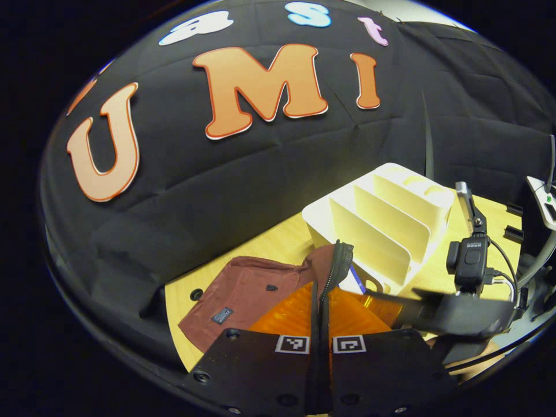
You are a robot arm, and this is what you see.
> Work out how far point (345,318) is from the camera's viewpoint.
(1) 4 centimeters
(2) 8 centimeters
2
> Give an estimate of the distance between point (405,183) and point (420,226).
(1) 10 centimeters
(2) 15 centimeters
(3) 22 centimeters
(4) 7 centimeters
3
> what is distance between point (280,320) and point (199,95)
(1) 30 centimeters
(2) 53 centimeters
2
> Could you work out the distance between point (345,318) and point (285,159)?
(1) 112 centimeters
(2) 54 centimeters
2
